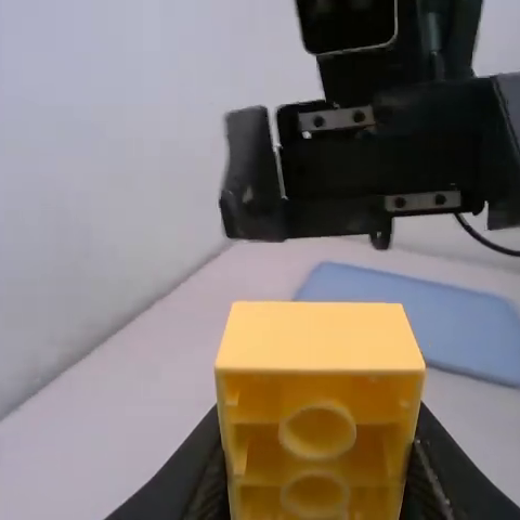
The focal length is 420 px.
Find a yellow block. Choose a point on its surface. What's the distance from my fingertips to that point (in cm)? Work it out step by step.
Where the fingertips would meet: pixel (310, 417), depth ≈ 9.5 cm
Yellow block: pixel (321, 336), depth ≈ 6.5 cm
Ahead = object depth − fingertip depth = 6.5 − 9.5 = -3.0 cm
Right of the fingertips ≈ 0.2 cm
Down from the fingertips ≈ -2.3 cm
Straight-line distance = √(ahead² + right² + down²) = √((-3.0)² + 0.2² + (-2.3)²) = 3.8 cm
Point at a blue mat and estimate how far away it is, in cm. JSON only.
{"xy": [428, 320], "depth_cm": 71.5}
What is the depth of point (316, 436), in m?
0.068
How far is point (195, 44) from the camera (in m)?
0.696
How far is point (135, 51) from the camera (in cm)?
56.6
